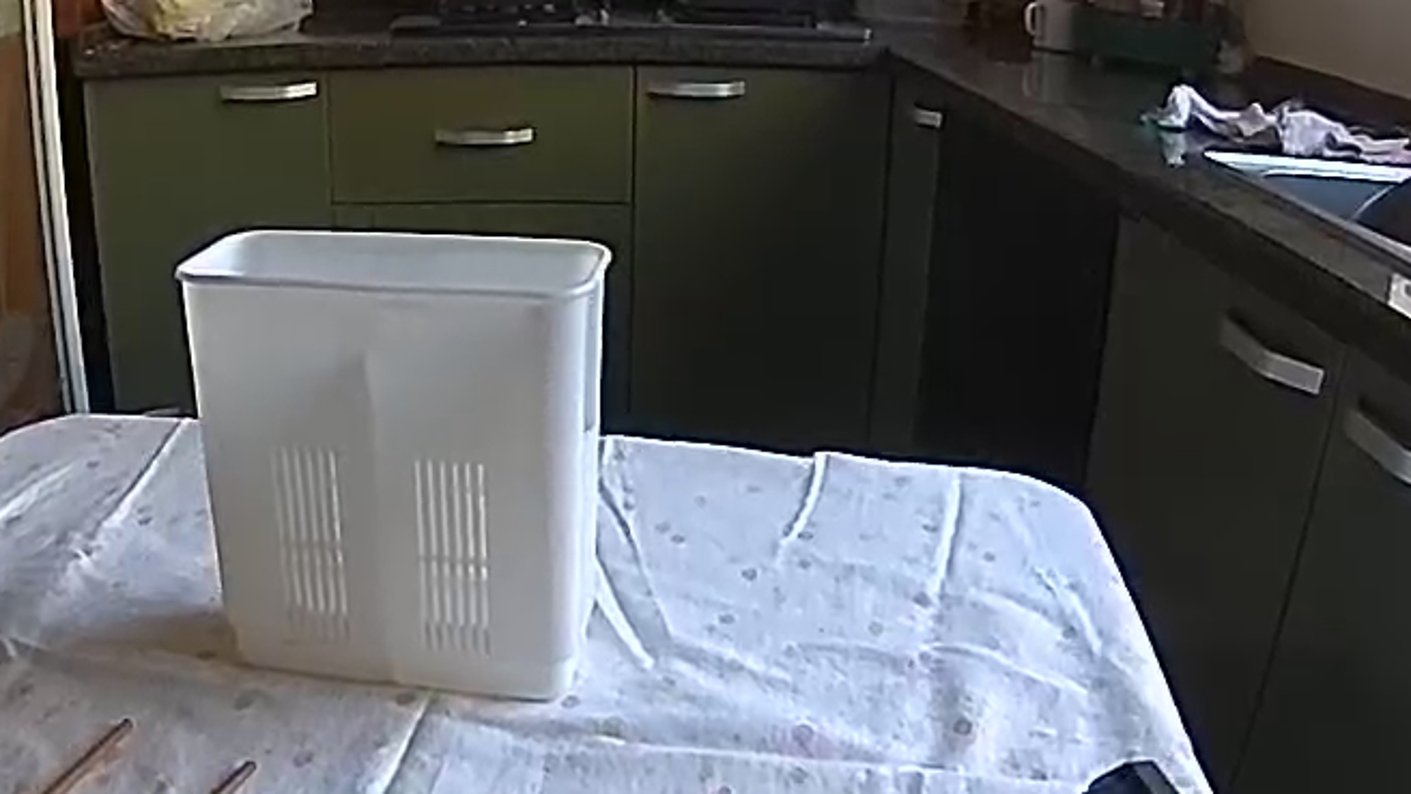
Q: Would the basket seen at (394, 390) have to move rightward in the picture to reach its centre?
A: Yes
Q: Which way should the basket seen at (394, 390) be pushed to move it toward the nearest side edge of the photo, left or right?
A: Left
